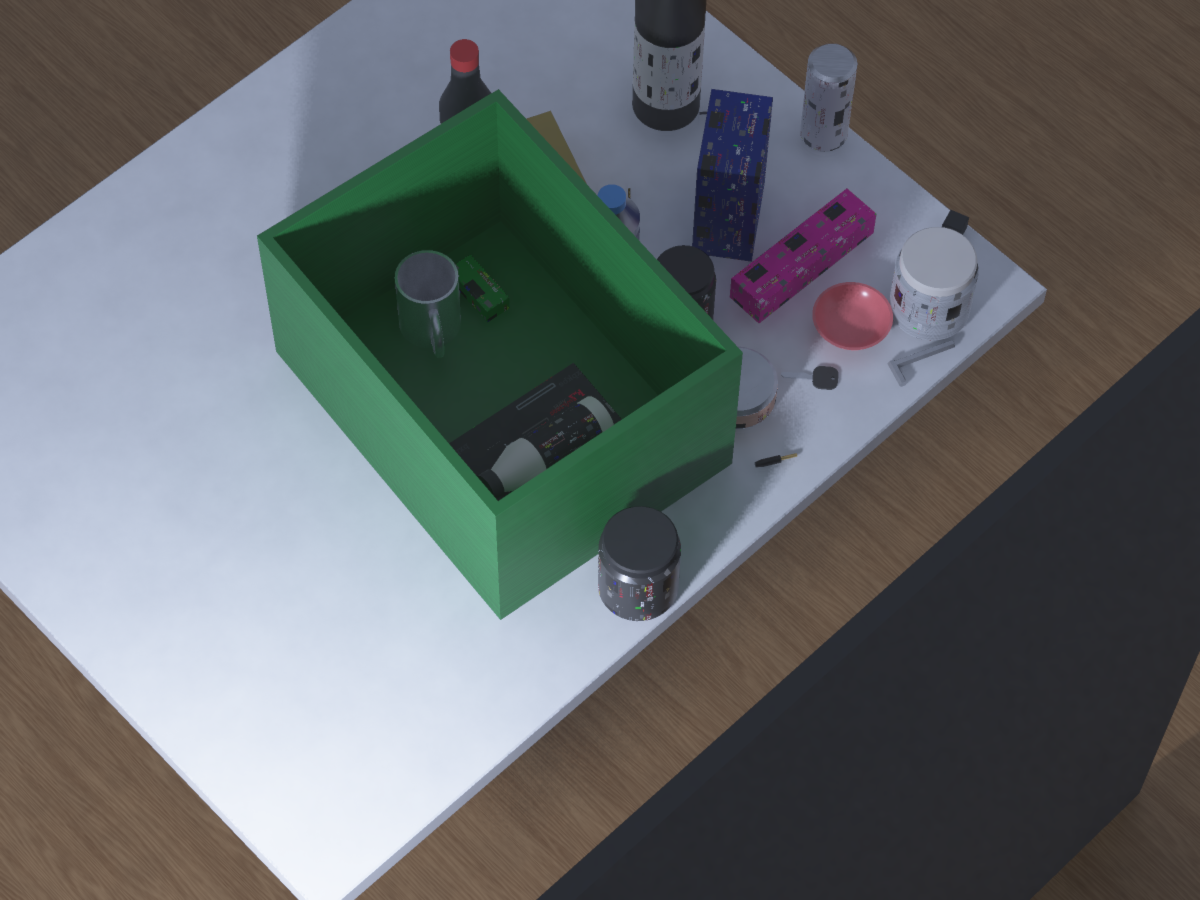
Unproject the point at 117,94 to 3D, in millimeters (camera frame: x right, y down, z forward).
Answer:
(-716, -527, 4341)

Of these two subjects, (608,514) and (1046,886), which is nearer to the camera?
(608,514)

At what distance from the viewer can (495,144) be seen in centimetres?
306.3

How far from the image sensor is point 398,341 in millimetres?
3112

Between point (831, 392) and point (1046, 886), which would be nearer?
point (831, 392)

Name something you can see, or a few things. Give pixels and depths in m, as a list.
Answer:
- box (802, 255): 3.127 m
- hex key (914, 358): 3.101 m

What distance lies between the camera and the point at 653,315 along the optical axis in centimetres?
296.5

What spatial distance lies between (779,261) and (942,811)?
609mm

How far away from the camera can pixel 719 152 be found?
304.6 centimetres

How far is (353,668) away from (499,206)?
55.6cm

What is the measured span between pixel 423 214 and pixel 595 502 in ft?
1.297

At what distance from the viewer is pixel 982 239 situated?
3.187 meters

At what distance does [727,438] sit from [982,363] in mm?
1210

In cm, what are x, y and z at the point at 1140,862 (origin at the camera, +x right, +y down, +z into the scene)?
(69.2, 52.8, 374.9)

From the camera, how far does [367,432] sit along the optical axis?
117.29 inches

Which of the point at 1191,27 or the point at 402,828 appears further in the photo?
the point at 1191,27

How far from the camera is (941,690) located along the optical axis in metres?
2.615

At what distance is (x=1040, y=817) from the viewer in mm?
3391
